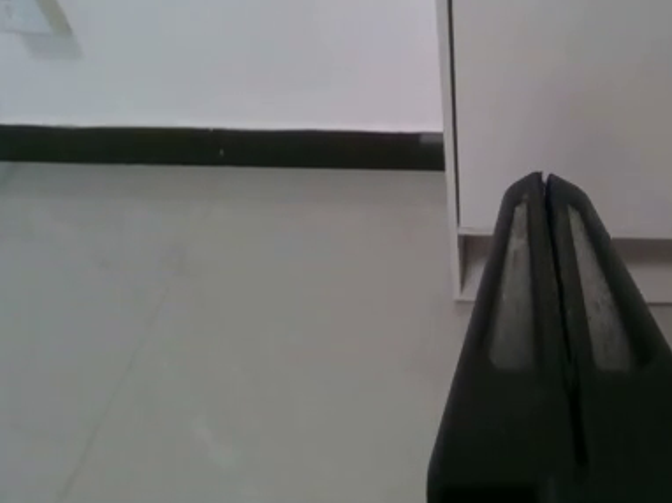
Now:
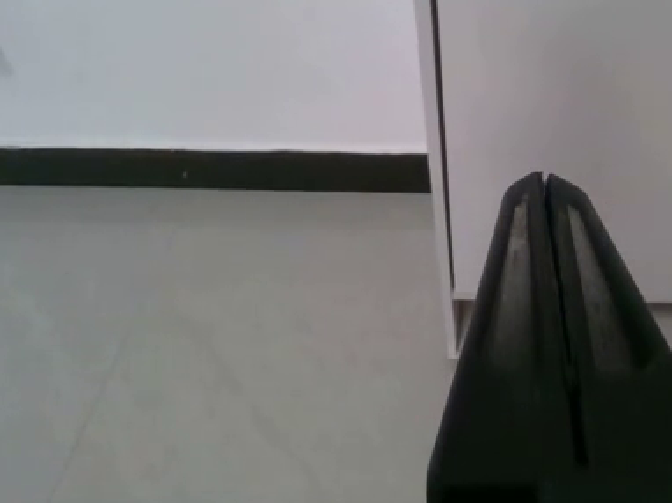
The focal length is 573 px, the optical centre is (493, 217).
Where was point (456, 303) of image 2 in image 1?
[461, 239]
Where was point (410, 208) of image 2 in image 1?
[422, 184]
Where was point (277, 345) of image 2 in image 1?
[305, 290]
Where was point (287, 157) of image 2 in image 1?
[313, 135]
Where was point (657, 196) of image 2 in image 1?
[627, 131]
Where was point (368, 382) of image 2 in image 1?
[386, 319]
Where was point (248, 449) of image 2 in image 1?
[283, 371]
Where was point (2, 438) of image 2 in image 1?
[68, 364]
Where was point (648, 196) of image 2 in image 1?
[620, 131]
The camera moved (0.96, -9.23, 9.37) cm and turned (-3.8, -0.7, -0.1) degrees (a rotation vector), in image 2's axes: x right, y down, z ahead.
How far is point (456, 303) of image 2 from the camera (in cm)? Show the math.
In image 1: (461, 239)
Lens distortion: small
With the camera's turn undone = (461, 239) rotated by (3.8, 0.7, 0.1) degrees = (468, 201)
Shift in y = 201 - 303 = -102 px
Pixels from centre = 201 - 217 = -16 px
Depth = (focal length × move down - pixels from centre × move ahead) / shift = (573 × (-9.23) - (-16) × 9.37) / (-102) = (-5288.79 - (-149.92)) / (-102) = -5138.87 / (-102) = 50.4 cm
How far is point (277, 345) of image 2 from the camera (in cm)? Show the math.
In image 1: (305, 290)
Lens distortion: small
With the camera's turn undone = (305, 290) rotated by (3.8, 0.7, 0.1) degrees = (314, 251)
Shift in y = 251 - 345 = -94 px
Pixels from centre = 251 - 217 = 34 px
Depth = (focal length × move down - pixels from centre × move ahead) / shift = (573 × (-9.23) - 34 × 9.37) / (-94) = (-5288.79 - 318.58) / (-94) = -5607.37 / (-94) = 59.7 cm
